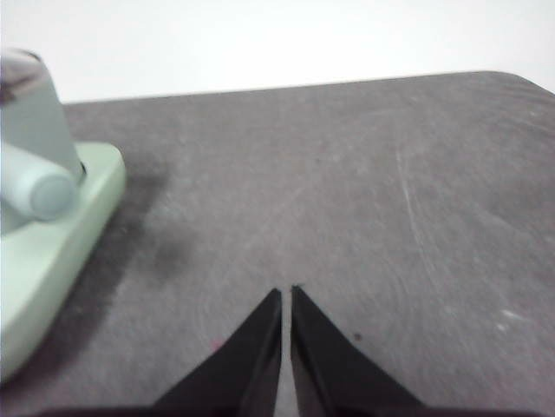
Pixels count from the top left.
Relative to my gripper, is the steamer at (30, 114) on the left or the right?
left
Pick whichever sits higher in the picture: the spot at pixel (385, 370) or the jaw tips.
the jaw tips
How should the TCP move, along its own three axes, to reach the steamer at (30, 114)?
left: 17.1 centimetres; up: 3.5 centimetres; forward: 16.4 centimetres
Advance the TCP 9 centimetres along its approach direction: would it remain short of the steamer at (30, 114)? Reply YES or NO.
YES
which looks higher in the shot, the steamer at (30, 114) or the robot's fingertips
the steamer at (30, 114)
